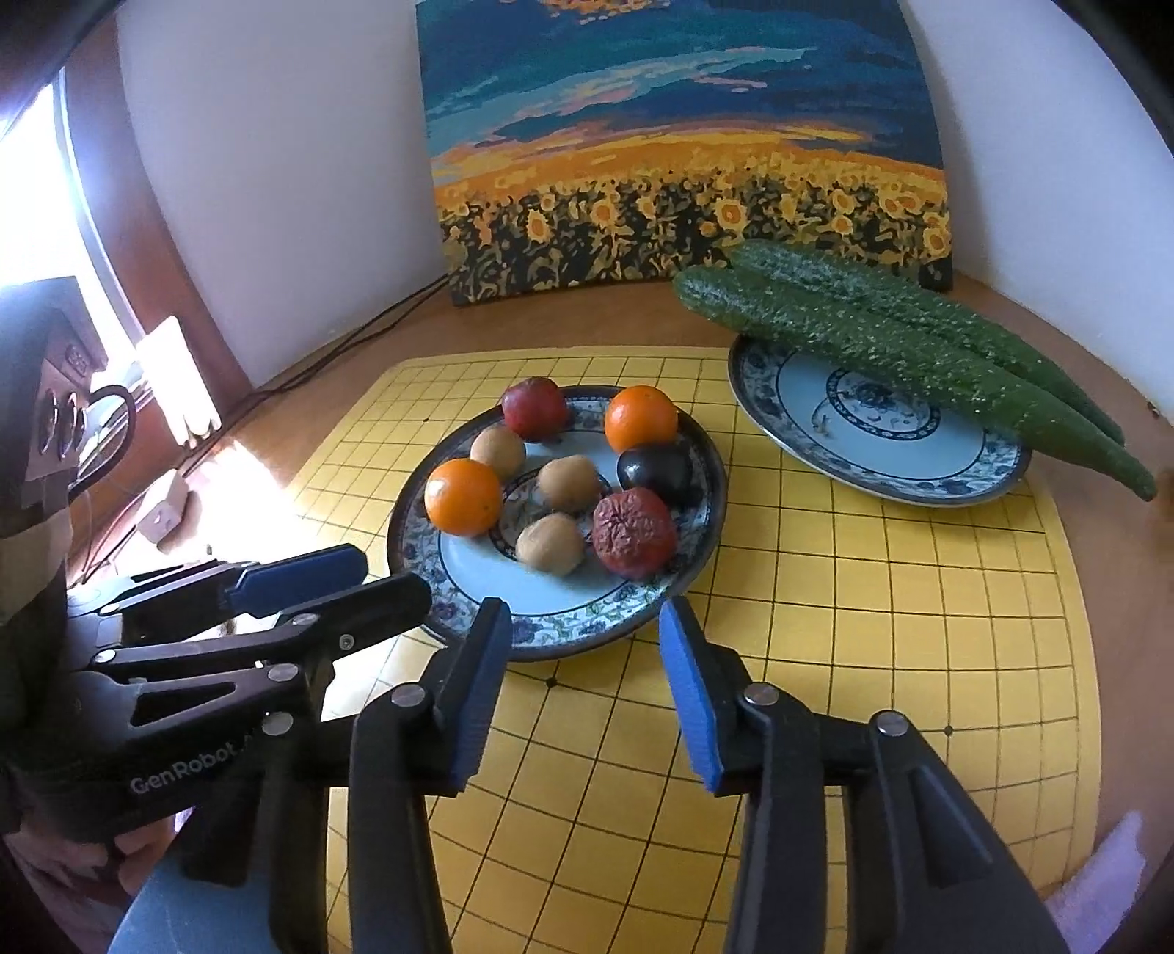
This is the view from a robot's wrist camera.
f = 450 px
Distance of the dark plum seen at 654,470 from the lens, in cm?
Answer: roughly 16.9 centimeters
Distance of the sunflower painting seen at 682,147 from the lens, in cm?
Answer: roughly 29.5 centimeters
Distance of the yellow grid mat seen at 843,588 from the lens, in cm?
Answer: roughly 14.6 centimeters
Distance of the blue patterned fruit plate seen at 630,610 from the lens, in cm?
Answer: roughly 15.0 centimeters
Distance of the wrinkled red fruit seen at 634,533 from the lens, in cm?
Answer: roughly 14.7 centimeters
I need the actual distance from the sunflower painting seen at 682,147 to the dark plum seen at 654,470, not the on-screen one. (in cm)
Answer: roughly 31.6 centimeters
